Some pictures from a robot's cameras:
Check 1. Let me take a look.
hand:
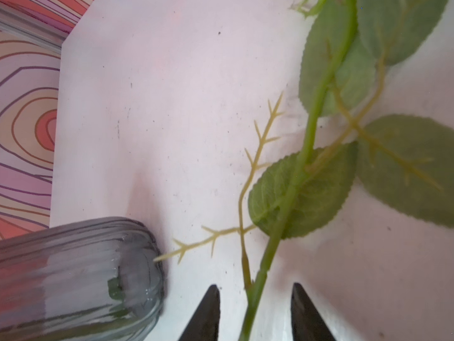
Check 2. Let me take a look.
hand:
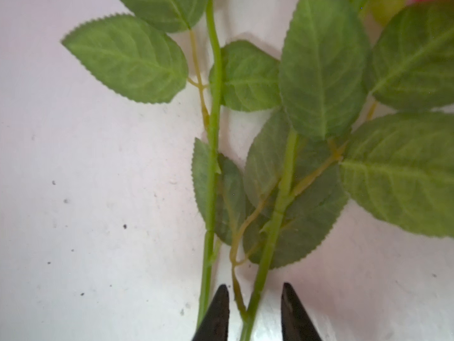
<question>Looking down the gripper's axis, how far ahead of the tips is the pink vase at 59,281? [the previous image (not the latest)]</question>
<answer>about 2.4 cm</answer>
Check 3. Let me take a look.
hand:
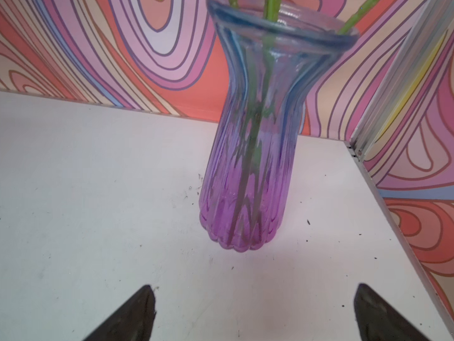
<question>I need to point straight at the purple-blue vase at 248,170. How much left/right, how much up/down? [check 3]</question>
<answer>left: 0.0 cm, up: 0.5 cm</answer>
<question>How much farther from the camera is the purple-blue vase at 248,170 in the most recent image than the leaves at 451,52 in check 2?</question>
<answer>13.0 cm</answer>
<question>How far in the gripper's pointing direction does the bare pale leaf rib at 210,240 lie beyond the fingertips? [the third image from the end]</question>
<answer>about 5.0 cm</answer>
